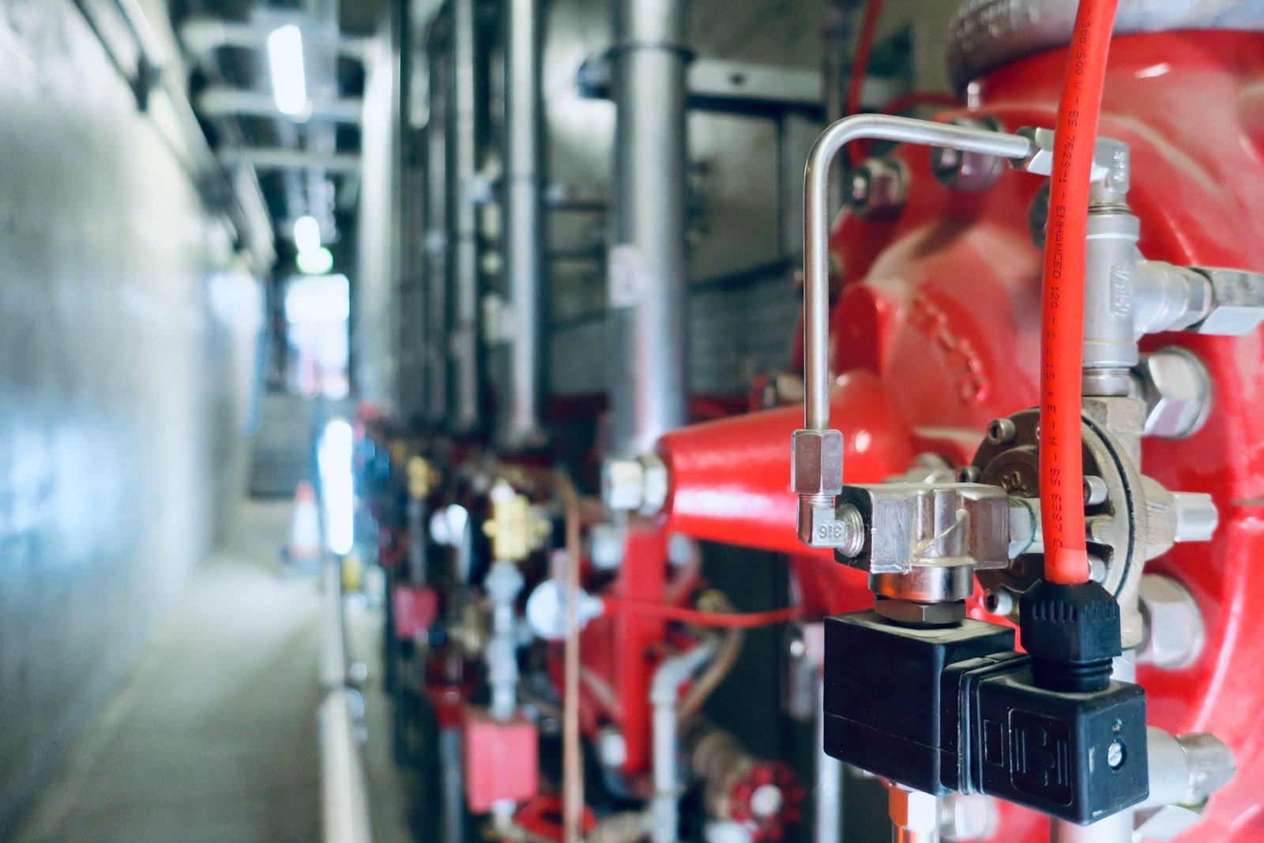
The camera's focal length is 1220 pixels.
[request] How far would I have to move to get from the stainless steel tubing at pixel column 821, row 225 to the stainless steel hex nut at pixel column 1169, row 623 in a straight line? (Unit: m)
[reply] 0.172
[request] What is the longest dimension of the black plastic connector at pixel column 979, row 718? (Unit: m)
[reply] 0.091
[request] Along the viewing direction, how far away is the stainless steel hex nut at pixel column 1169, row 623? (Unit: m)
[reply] 0.389
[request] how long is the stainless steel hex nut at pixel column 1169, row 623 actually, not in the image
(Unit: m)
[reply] 0.030
